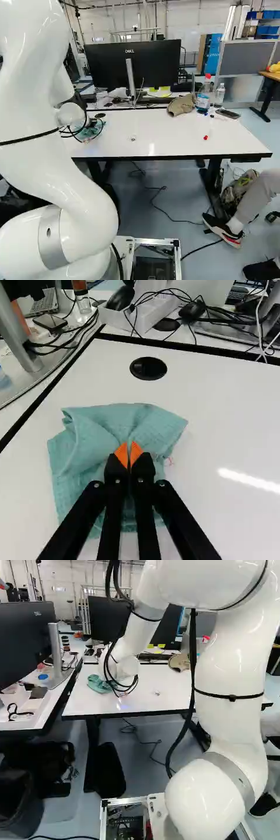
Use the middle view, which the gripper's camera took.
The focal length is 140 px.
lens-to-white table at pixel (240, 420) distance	260 millimeters
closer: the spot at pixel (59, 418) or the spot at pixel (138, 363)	the spot at pixel (59, 418)
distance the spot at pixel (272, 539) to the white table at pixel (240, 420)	171 millimeters
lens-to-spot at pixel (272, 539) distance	164 millimeters
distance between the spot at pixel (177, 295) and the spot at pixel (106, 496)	621 millimeters
